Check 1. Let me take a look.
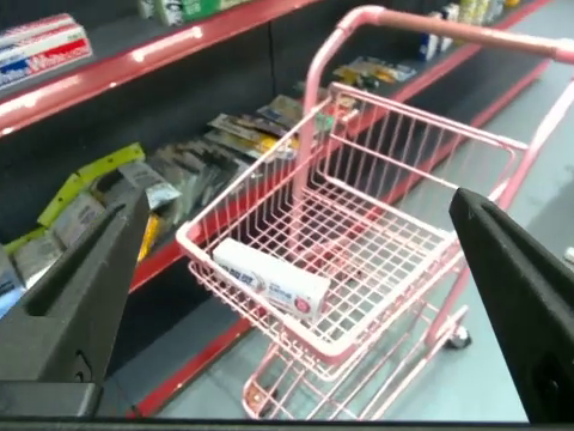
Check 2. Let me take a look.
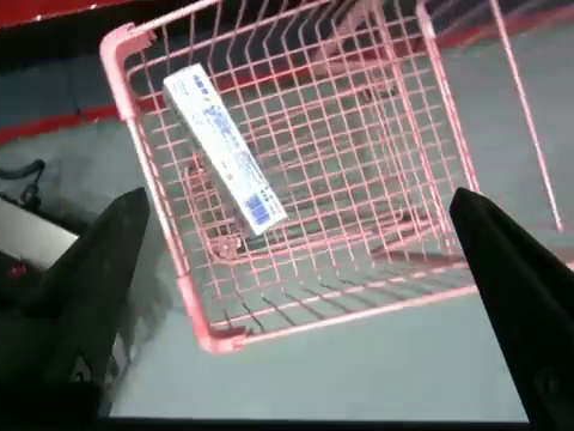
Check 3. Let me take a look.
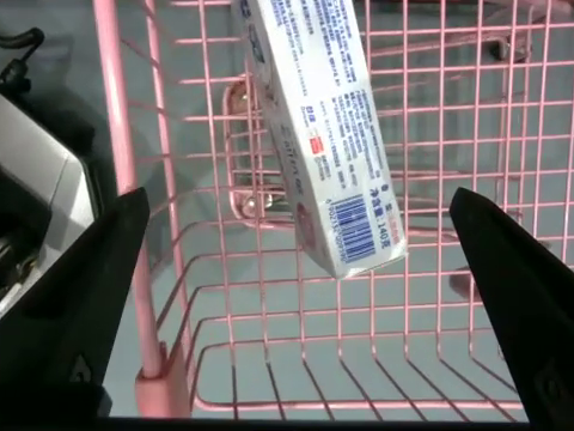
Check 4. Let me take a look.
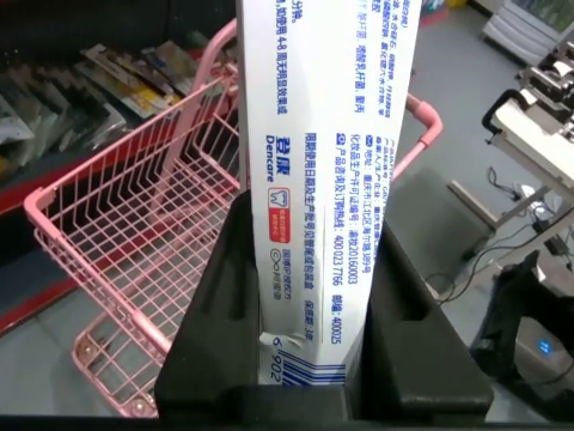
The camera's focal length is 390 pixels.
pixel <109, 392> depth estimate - 39 in
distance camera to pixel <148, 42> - 45 in
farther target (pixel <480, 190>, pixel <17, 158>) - pixel <480, 190>
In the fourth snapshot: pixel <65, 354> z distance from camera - 43 in
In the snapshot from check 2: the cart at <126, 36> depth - 14 in
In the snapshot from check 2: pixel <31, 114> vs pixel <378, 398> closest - pixel <31, 114>
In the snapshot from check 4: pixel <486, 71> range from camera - 122 in
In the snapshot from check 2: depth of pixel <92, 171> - 41 in
